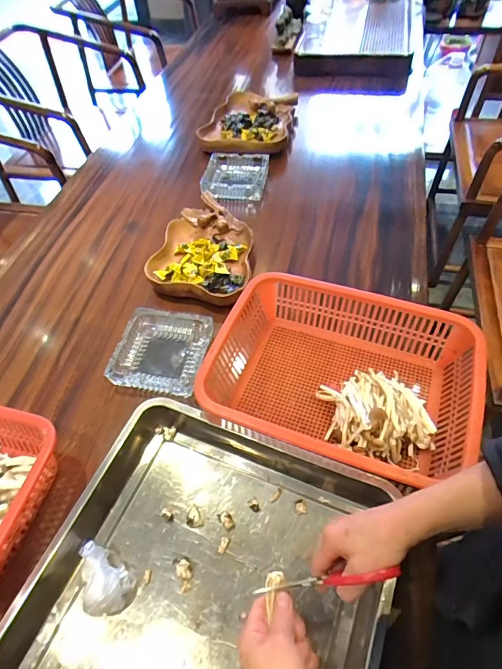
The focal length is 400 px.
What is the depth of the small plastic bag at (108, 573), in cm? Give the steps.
Opposite edges: (92, 540), (92, 616)
Actual span ≈ 9.2 cm
Span in the image = 616 - 540 = 76 px
Depth = focal length · actual span / span in the image = 400 · 9.2 / 76 = 48.4 cm
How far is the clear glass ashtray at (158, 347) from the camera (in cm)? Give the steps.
Opposite edges: (117, 342), (203, 358)
Actual span ≈ 15.1 cm
Span in the image = √((203 - 117)² + (358 - 342)²) = 87 px
Depth = focal length · actual span / span in the image = 400 · 15.1 / 87 = 69.4 cm
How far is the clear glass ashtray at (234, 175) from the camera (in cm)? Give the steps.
Opposite edges: (200, 179), (267, 179)
Actual span ≈ 16.6 cm
Span in the image = 267 - 200 = 67 px
Depth = focal length · actual span / span in the image = 400 · 16.6 / 67 = 99.1 cm
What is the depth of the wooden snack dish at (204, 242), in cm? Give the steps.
Opposite edges: (218, 203), (159, 293)
Actual span ≈ 22.8 cm
Span in the image = √((218 - 159)² + (293 - 203)²) = 108 px
Depth = focal length · actual span / span in the image = 400 · 22.8 / 108 = 84.4 cm
